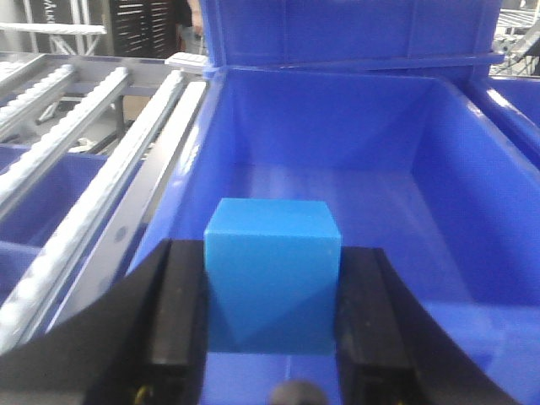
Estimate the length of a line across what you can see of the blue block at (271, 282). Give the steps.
Real size ≈ 4.3 cm
Edges: (269, 354), (274, 200)
Size in pixels = sqrt((274 - 269)^2 + (354 - 200)^2) = 154 px
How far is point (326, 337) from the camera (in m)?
0.110
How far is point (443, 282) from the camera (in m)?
0.494
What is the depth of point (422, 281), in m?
0.494
